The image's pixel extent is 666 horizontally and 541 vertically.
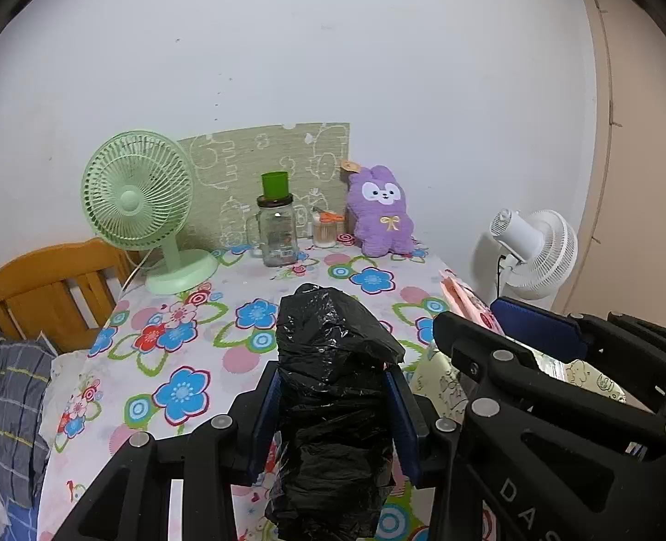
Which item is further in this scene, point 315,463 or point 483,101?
point 483,101

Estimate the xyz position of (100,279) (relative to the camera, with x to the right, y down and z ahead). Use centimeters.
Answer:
(-62.9, 0.8, 57.8)

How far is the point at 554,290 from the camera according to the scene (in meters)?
0.60

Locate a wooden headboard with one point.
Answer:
(47, 288)

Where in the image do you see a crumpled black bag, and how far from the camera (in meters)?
(332, 416), 0.084 meters

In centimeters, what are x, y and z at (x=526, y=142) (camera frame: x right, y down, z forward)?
(62.7, -43.5, 69.9)

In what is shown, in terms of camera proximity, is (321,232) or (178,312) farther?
(321,232)

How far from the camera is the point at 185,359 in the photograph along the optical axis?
1.137ft

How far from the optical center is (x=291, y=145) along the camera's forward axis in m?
0.60

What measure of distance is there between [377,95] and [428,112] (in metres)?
0.14

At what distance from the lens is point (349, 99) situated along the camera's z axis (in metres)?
0.57

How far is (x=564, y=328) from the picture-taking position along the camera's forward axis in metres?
0.09

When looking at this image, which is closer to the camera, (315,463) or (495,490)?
(495,490)

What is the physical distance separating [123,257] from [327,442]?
0.71 meters

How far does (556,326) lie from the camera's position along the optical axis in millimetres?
93

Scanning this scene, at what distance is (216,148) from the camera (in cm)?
55.6

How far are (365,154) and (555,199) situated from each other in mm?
806

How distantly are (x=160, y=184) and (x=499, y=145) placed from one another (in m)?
0.87

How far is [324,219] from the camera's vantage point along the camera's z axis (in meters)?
0.58
